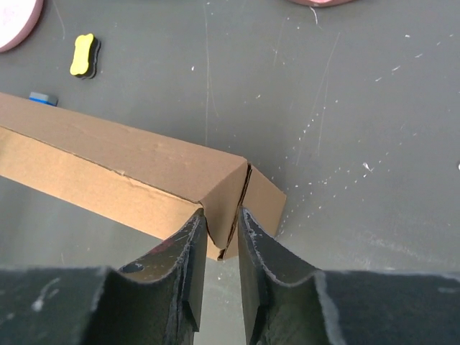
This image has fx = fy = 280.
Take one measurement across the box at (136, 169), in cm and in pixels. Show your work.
Physical span ≈ 7.5 cm
Opposite edges: (121, 223), (147, 131)
Apparent span = √((147 - 121)² + (223 - 131)²) = 96 px
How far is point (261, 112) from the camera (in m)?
0.369
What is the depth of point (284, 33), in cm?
37.7
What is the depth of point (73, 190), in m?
0.210
